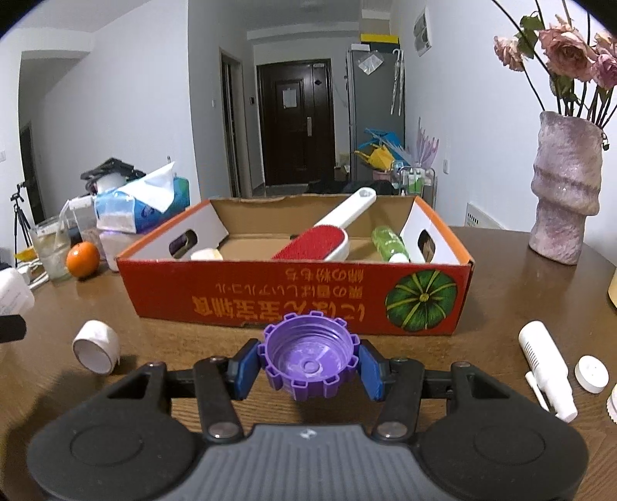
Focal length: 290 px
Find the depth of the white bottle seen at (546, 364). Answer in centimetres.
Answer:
15.8 cm
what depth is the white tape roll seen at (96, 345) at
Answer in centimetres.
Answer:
18.6 cm
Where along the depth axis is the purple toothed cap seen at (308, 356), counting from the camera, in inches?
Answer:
5.5 in
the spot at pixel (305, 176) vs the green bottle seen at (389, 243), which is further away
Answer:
the spot at pixel (305, 176)
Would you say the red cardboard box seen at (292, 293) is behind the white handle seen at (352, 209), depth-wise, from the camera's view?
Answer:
no
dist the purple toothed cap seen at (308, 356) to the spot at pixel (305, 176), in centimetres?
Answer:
476.5 cm
